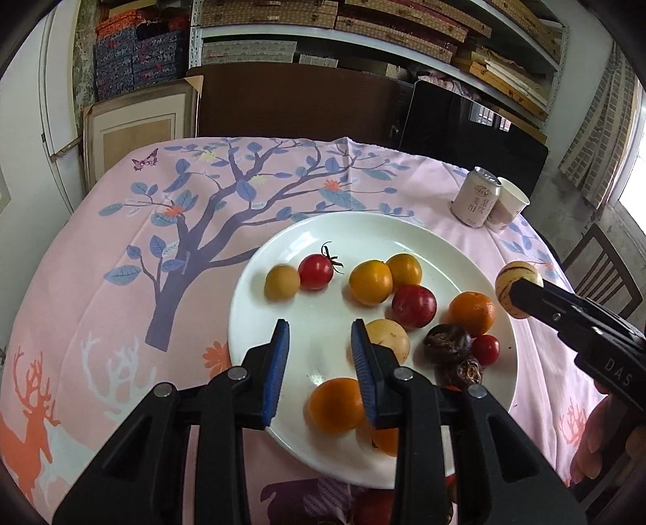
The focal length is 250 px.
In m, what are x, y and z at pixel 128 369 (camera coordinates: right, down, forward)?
(-0.152, 0.083, 0.142)

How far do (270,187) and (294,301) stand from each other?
0.643ft

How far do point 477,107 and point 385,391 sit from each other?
1.218m

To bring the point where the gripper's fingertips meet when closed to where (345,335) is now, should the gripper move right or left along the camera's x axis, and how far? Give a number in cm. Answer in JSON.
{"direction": "right", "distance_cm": 2.2}

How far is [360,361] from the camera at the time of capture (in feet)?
0.314

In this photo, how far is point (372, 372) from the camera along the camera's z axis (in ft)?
0.263

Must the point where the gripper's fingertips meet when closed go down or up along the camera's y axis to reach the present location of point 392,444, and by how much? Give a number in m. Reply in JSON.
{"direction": "down", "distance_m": 0.069}

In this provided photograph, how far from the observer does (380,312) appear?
0.214 metres

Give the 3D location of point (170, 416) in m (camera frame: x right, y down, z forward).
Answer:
(-0.044, 0.045, 0.054)

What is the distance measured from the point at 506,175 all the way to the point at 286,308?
1.392m

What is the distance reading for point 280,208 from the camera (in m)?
0.306

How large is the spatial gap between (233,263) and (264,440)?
0.162 m

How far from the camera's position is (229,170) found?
1.149 feet

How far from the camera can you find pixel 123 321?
0.167 meters

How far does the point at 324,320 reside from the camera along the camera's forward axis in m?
0.202

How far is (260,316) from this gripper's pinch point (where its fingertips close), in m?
0.067

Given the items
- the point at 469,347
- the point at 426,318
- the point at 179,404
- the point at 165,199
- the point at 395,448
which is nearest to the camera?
the point at 179,404

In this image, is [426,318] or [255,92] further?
[255,92]

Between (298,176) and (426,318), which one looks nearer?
(426,318)

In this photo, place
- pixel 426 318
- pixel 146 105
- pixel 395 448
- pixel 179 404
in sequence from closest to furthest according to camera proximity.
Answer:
1. pixel 179 404
2. pixel 395 448
3. pixel 426 318
4. pixel 146 105

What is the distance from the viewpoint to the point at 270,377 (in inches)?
3.15

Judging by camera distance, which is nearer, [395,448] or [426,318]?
[395,448]

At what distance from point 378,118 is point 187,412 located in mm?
1128

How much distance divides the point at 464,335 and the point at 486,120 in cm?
116.5

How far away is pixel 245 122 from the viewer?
0.865m

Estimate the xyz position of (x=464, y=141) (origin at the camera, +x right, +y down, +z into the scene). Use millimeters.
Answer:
(659, -564, 882)

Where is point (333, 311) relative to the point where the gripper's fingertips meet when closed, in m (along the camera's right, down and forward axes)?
(0.012, 0.004, 0.078)
